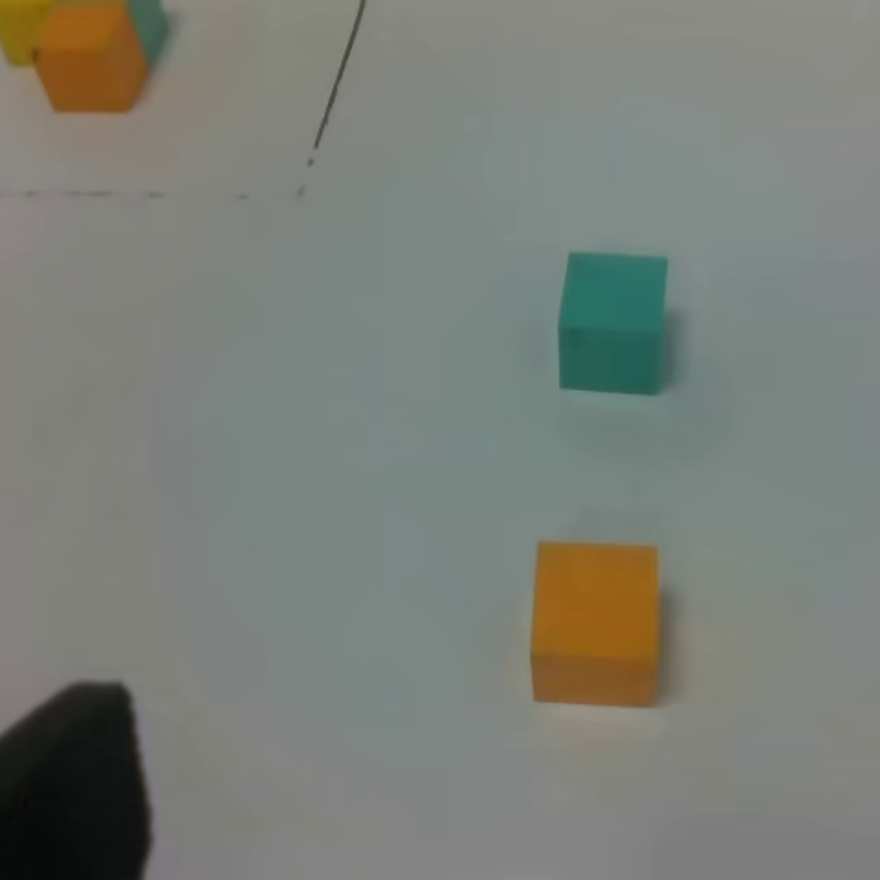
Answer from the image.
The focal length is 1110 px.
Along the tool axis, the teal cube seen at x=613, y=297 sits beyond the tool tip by 32.4 centimeters.
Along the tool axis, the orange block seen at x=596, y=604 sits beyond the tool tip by 20.9 centimeters.
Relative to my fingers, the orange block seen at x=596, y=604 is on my right.
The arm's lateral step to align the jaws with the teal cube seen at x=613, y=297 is 5.0 centimeters right.
